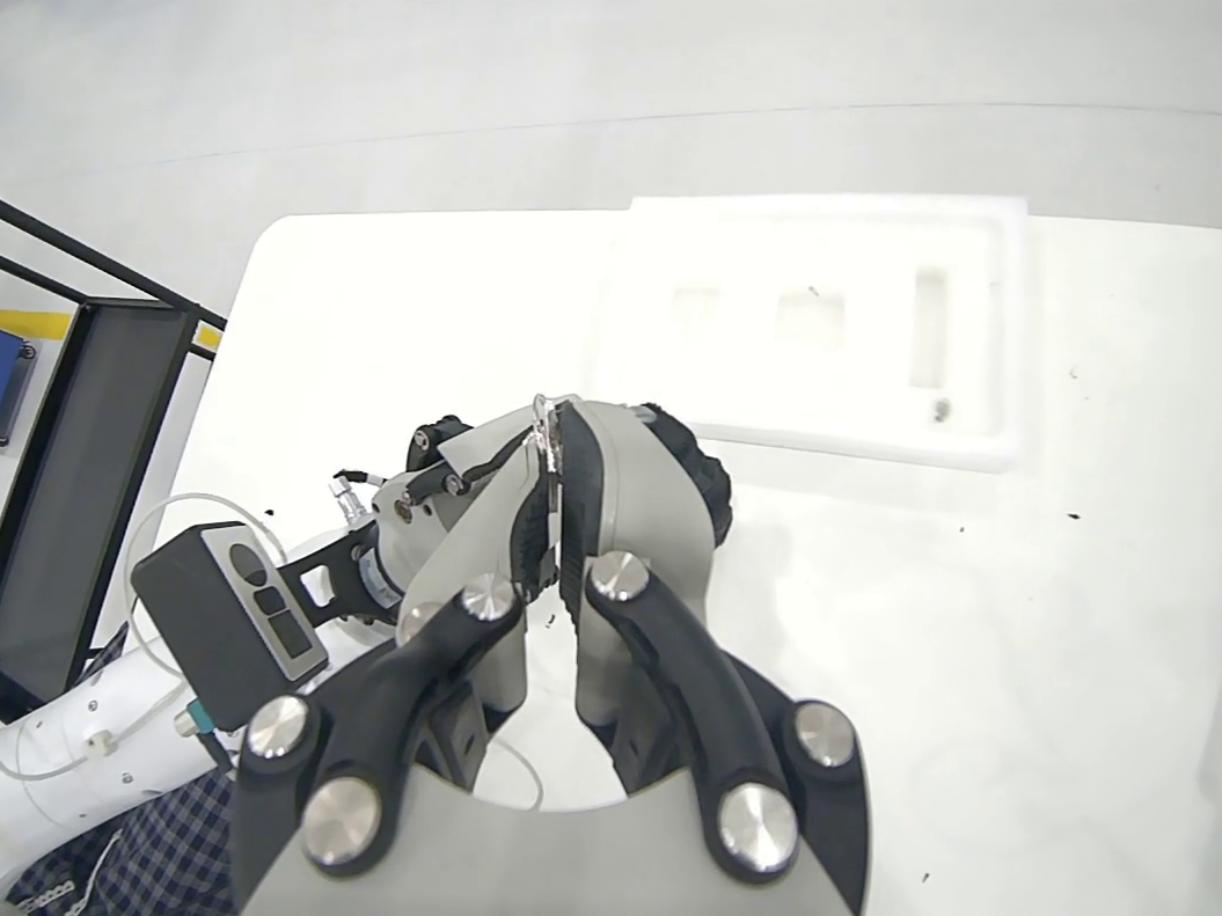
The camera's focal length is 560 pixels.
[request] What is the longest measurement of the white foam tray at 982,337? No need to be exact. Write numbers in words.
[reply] Thirteen inches.
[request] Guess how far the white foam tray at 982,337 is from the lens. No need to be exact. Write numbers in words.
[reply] Fifteen inches.
